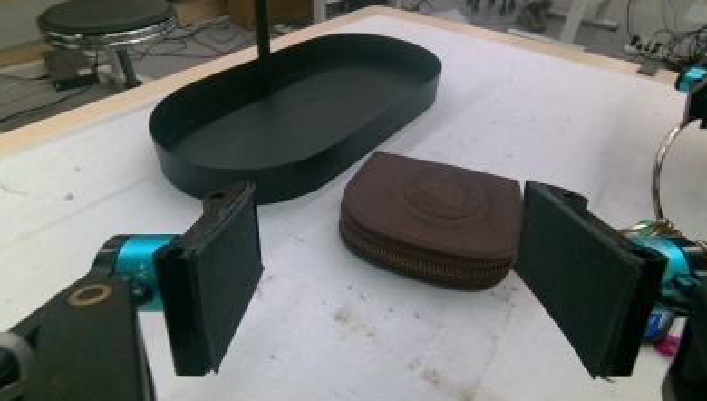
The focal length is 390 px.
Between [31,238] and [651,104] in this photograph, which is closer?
[31,238]

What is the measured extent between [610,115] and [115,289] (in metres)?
0.45

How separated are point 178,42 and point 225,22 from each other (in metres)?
0.41

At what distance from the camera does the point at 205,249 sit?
7.6 centimetres

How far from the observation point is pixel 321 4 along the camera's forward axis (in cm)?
209.4

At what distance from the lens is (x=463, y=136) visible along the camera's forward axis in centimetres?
34.5

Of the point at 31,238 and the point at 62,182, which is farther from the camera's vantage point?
the point at 62,182

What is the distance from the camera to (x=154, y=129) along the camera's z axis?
0.29m

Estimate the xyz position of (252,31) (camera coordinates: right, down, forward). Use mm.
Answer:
(-614, -1029, 2400)

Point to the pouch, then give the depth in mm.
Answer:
(432, 211), 224 mm

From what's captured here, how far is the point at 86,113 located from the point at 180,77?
117 mm

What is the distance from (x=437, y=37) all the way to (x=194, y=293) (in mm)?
555

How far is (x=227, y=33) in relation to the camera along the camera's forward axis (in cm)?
235.5

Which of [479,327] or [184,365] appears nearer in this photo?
[184,365]

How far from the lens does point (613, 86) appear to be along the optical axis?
0.44 meters

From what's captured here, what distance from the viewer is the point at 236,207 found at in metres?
0.09

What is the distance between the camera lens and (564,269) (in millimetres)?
85

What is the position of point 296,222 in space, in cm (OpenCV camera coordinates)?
(-3.7, 1.4, 25.6)
